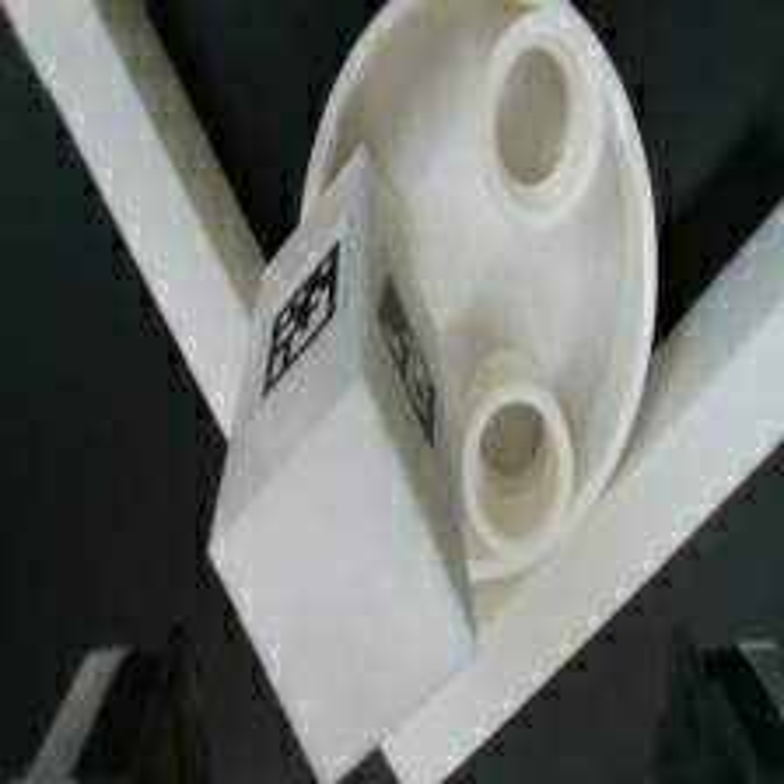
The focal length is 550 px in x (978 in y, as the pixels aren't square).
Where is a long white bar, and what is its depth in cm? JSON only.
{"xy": [106, 71], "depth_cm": 15.2}
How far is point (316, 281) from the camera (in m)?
0.12
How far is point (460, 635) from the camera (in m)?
0.10
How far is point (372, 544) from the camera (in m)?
0.09
